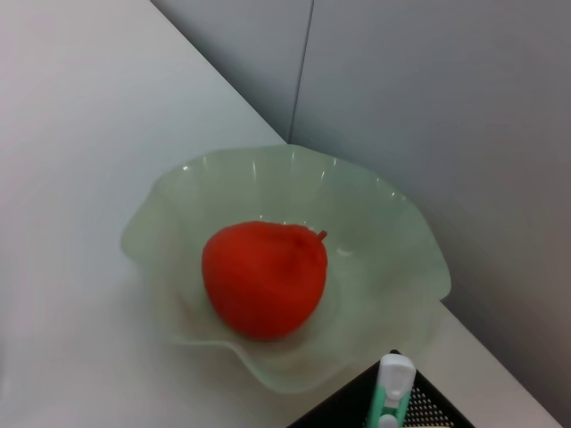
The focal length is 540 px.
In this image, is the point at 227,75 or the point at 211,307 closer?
the point at 211,307

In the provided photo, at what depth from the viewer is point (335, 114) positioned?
0.508 m

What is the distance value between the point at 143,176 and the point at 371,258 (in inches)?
8.17

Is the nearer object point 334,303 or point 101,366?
point 101,366

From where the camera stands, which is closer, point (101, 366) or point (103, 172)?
point (101, 366)

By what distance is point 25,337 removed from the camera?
1.109 feet

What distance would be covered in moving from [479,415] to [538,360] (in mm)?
92

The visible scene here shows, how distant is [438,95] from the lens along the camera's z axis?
404 millimetres

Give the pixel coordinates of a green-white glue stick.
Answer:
(393,392)

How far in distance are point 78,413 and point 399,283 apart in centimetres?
21.8

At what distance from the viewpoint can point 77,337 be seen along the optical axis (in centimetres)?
34.3

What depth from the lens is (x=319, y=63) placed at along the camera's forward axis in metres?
0.503

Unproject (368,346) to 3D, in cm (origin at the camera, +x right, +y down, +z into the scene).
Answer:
(5.1, 8.6, 35.5)

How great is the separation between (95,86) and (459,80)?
36.5cm

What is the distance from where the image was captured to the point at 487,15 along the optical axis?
0.352 metres

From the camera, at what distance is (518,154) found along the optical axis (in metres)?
0.366

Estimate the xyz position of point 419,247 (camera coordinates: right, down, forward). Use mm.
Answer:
(90, 22, 380)

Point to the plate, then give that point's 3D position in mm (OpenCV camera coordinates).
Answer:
[393,232], at (75, 12, 401)

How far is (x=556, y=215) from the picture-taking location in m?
0.359
